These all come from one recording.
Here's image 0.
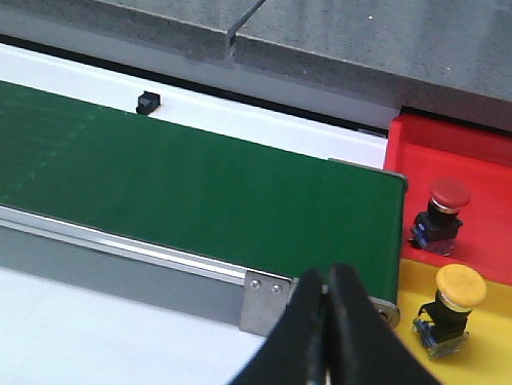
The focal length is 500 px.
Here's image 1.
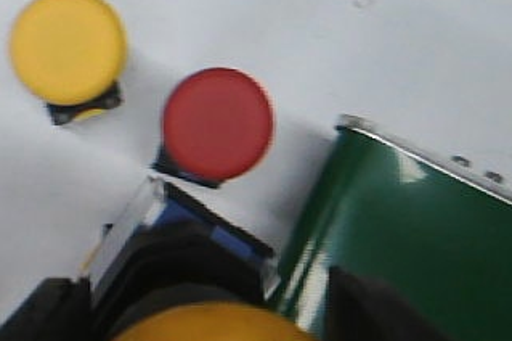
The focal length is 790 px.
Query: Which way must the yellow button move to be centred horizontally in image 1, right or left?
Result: Right
